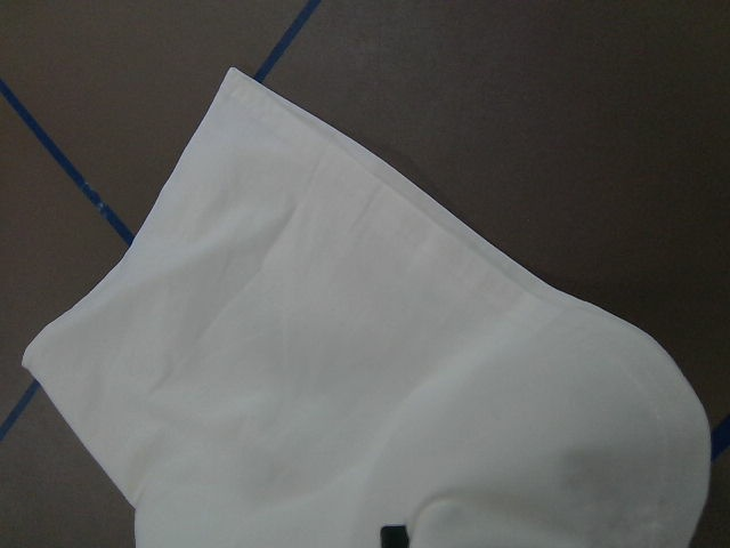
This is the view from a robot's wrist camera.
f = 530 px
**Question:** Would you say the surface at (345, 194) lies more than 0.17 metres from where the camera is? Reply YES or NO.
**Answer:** YES

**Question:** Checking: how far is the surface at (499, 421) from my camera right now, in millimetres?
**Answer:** 253 millimetres

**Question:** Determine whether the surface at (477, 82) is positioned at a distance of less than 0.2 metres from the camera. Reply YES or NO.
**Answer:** NO

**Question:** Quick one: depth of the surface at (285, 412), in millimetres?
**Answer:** 360 millimetres

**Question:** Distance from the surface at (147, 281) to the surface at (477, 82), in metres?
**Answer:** 0.294 metres

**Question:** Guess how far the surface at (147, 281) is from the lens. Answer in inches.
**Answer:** 16.8 inches

